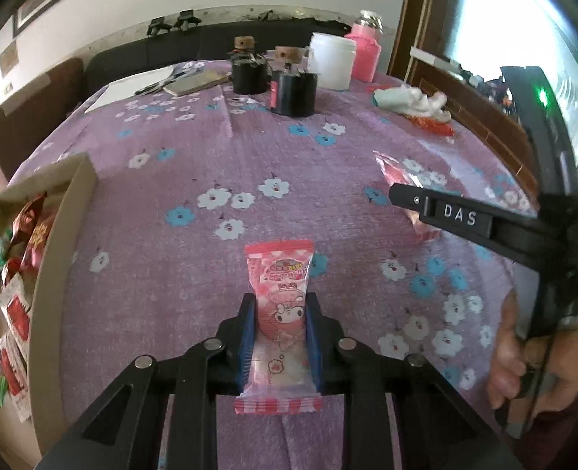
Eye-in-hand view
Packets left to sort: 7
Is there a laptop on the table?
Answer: No, there is no laptop on the table.
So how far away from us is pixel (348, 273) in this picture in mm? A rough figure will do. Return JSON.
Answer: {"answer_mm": 148}
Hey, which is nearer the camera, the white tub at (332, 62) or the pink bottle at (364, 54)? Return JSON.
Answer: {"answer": "white tub"}
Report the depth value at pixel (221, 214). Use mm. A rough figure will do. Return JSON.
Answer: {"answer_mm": 166}
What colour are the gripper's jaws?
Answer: Black
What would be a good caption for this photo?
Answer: A gripper reaches toward a pink-wrapped packet on a flowered tablecloth.
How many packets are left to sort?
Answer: There are 7 packets left to sort.
